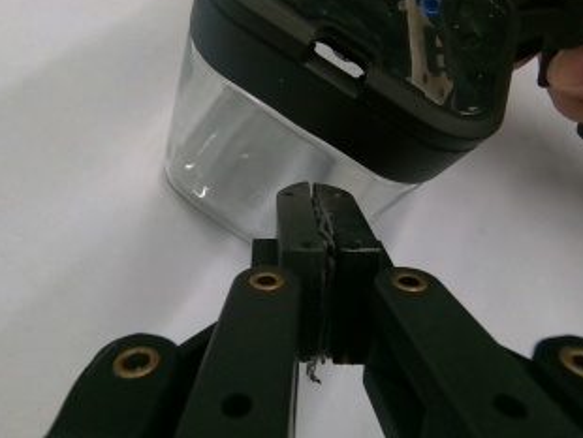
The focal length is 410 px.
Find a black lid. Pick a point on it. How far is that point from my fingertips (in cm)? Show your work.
Where the fingertips would meet: at (307, 220), depth ~ 11.2 cm
Black lid: at (405, 117), depth ~ 8.0 cm
Forward = object depth - fingertip depth = 8.0 - 11.2 = -3.2 cm
Right of the fingertips ~ 1.7 cm
Down from the fingertips ~ -2.1 cm
Total distance = sqrt(forward**2 + right**2 + down**2) = sqrt((-3.2)**2 + 1.7**2 + (-2.1)**2) = 4.2 cm
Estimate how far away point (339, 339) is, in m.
0.084
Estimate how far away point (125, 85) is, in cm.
16.4
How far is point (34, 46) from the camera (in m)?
0.159
